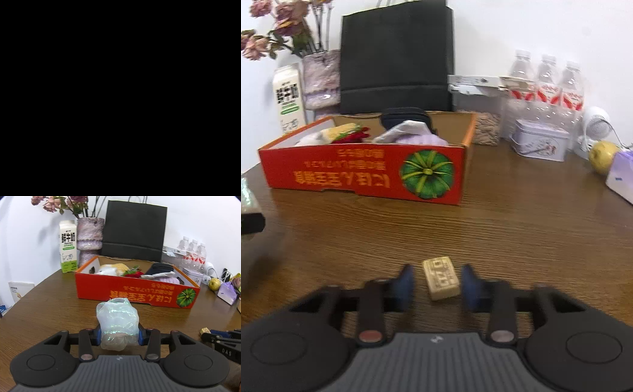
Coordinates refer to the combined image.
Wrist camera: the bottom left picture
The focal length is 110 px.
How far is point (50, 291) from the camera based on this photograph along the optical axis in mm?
301

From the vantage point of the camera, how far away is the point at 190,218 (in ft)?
1.35

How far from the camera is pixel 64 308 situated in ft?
0.80

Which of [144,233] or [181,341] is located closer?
[181,341]

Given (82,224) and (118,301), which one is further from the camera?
(82,224)

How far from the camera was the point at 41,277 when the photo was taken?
2.110ft

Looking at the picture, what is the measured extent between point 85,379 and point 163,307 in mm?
274

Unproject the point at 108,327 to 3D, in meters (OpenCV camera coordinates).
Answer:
(-0.012, 0.032, 0.116)

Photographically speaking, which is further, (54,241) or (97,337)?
(54,241)

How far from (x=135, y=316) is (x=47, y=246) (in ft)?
2.31

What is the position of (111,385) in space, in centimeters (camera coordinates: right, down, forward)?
(-0.4, 3.9, 3.9)

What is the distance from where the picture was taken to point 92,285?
25.6 cm

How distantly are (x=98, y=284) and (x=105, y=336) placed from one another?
0.16 metres

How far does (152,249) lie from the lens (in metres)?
0.42

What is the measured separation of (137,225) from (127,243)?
0.09 meters

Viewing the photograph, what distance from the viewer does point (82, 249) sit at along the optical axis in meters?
0.43

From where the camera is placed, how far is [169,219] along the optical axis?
439 millimetres
